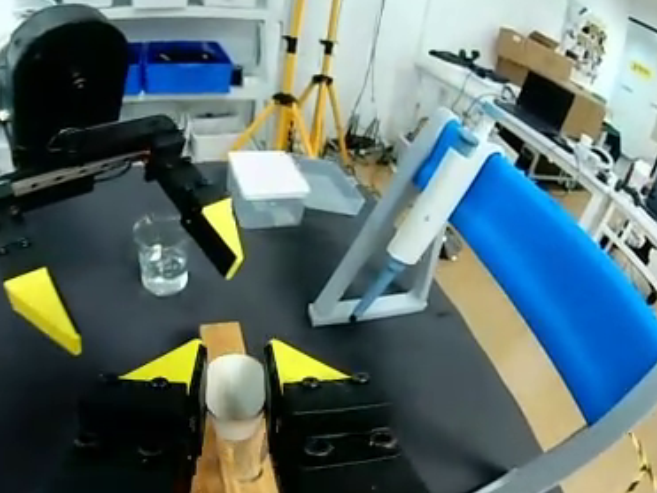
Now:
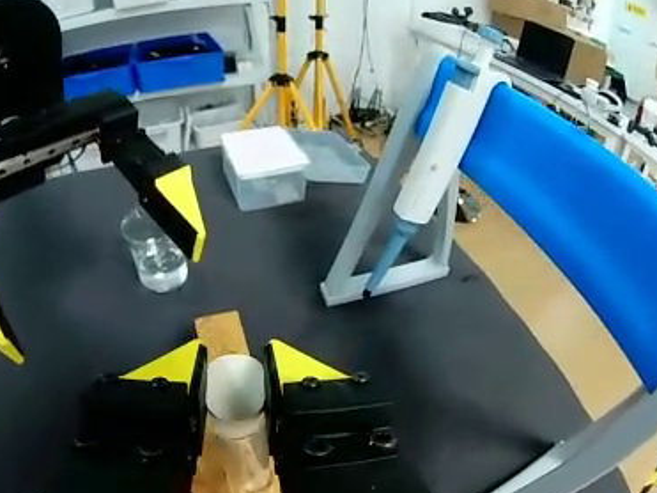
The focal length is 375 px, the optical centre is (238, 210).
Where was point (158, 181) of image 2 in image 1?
[205, 209]
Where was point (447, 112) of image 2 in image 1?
[445, 174]
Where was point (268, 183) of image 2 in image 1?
[268, 205]
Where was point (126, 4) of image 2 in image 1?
[144, 4]
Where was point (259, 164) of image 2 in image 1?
[262, 186]
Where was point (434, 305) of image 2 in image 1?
[411, 336]
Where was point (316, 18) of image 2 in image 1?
[326, 43]
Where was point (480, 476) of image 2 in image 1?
[438, 491]
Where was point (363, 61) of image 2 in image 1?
[366, 90]
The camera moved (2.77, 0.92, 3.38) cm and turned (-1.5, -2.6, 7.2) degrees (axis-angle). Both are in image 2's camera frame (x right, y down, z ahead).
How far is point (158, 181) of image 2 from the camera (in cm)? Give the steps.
Same point in image 1: (205, 209)
Lens distortion: small
Corrected for the turn = (205, 209) rotated by (1.5, 2.6, -7.2) degrees = (222, 202)
Disparity in x = 222 - 158 = 64 px
Pixels from centre = 222 - 238 = -16 px
Depth = (focal length * move right - pixels from centre * move ahead) / disparity = (375 * 2.77 - (-16) * 3.38) / 64 = (1038.75 - (-54.08)) / 64 = 1092.83 / 64 = 17.1 cm
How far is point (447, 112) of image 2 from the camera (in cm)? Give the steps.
Same point in image 1: (445, 174)
Lens distortion: too large to triangulate
Estimated depth: about 20.2 cm
